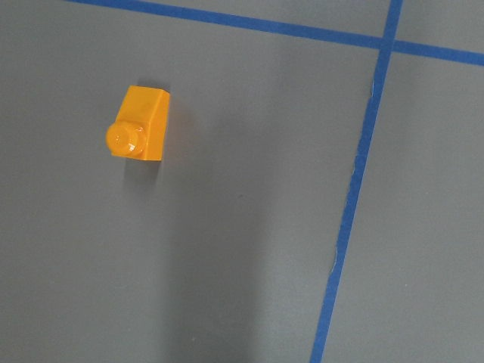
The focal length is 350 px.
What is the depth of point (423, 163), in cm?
30.0
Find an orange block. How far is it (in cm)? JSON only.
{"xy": [134, 136], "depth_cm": 27.8}
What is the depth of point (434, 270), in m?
0.305
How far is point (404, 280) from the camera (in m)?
0.308
